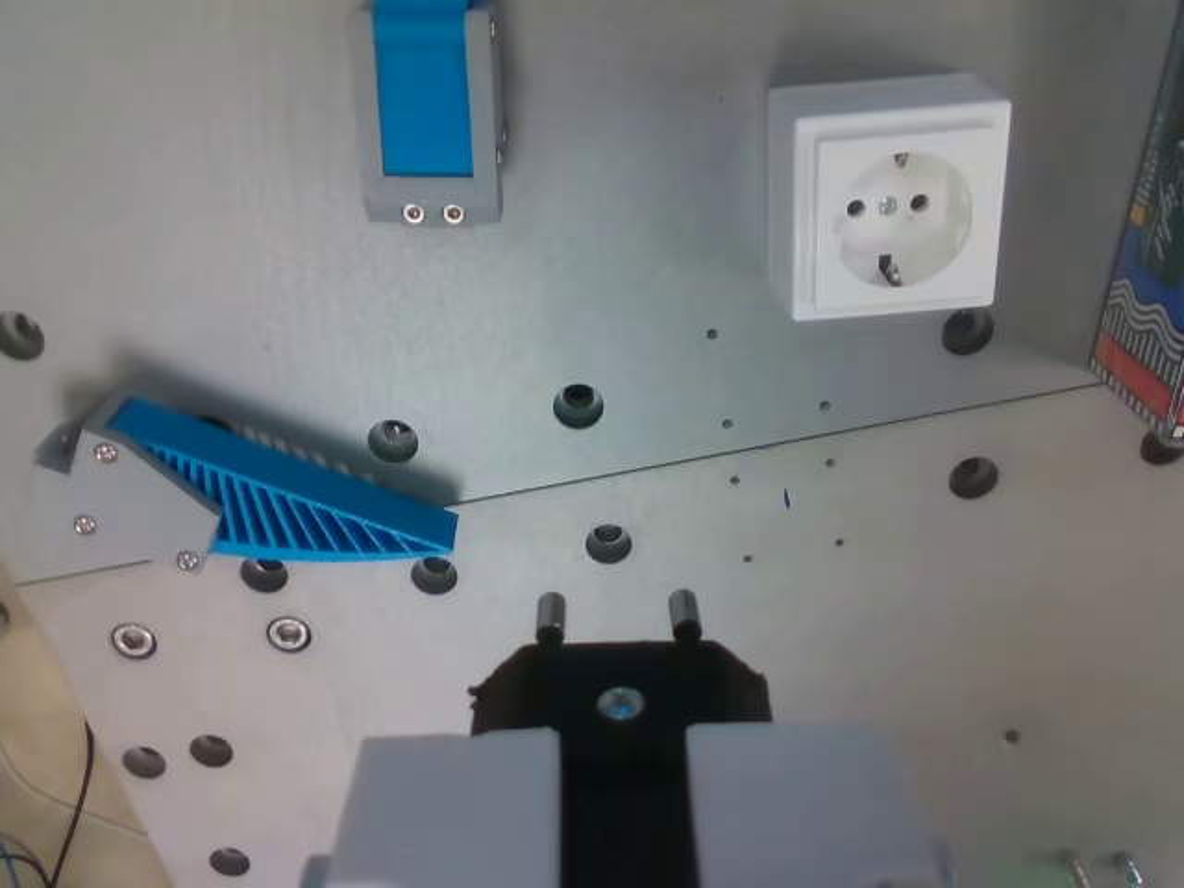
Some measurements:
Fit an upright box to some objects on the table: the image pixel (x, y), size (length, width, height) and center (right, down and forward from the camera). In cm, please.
- white power socket: [885, 197]; [6.3, 6.2, 5.3]; [8.8, -7.9, 35.0] cm
- blue finned gripper finger: [276, 505]; [12.1, 3.6, 3.4]; [-11.3, 2.0, 41.1] cm

